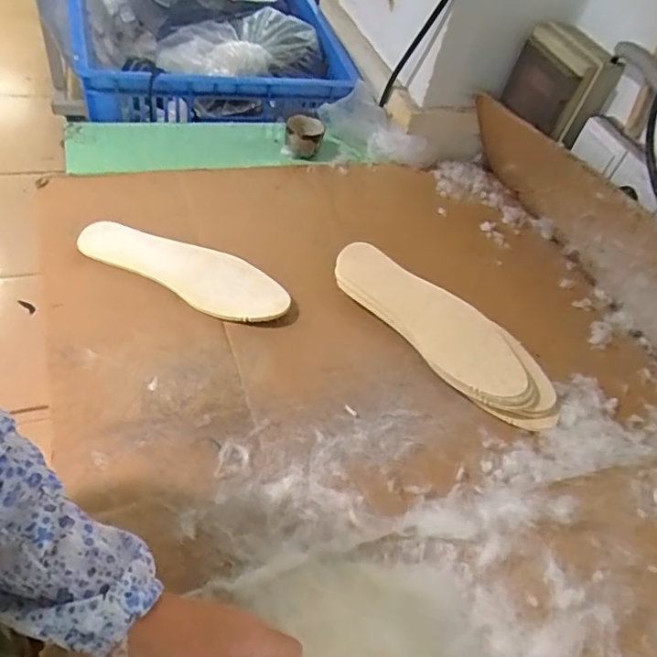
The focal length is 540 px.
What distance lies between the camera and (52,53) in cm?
186.4

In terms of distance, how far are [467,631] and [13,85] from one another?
2466 millimetres

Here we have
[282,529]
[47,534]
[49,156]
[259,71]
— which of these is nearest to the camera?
[47,534]

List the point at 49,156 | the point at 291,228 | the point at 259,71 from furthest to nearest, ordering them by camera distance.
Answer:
the point at 49,156 → the point at 259,71 → the point at 291,228

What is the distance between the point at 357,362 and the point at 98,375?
279mm

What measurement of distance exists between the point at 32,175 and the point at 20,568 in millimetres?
1871

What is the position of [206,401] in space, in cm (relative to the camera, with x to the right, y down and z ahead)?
(-12.7, 7.5, 56.1)

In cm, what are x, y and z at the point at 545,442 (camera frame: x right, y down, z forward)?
(23.4, 12.3, 58.3)

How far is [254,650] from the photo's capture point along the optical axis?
13.26 inches

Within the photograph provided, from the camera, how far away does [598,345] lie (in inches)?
28.73

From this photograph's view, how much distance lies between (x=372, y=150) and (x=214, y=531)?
2.265 feet

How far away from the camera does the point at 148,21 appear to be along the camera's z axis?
1.100 m

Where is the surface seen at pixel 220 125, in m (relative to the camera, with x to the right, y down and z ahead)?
(-0.183, -0.346, 0.924)

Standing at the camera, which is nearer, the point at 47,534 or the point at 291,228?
the point at 47,534

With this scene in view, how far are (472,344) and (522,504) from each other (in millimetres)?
218

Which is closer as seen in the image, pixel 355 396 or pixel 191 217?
pixel 355 396

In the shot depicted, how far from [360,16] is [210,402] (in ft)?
3.289

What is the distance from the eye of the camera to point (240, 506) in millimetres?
494

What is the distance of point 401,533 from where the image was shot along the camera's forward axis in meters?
0.452

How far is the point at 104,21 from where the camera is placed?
110.3cm

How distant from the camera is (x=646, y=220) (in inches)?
26.53

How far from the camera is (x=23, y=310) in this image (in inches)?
57.60

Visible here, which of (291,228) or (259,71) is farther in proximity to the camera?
(259,71)
